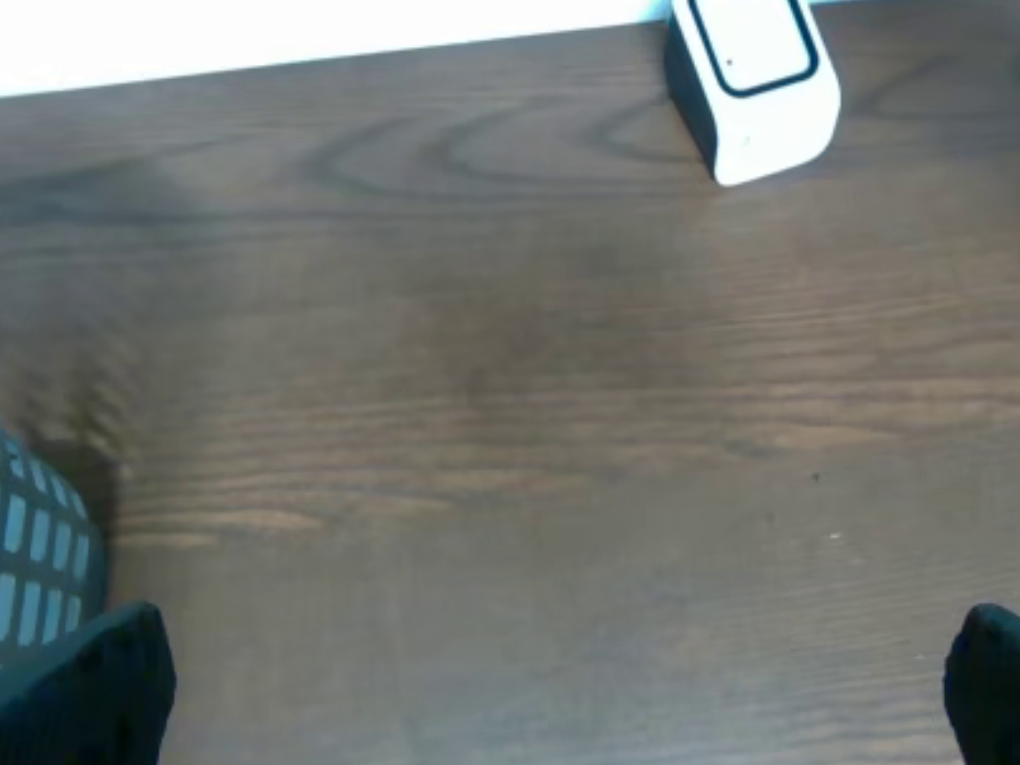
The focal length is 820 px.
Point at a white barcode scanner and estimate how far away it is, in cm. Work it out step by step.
Pixel: (753, 79)
Edge pixels: (676, 98), (821, 40)
Size in pixels = √((821 - 676)² + (98 - 40)²) = 156 px
Actual size ≈ 10.0 cm
Distance = focal length × actual size / size in pixels = 820 × 10.0 / 156 = 52.6 cm
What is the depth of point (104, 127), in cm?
59.1
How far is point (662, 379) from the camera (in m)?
0.51
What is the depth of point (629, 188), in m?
0.57
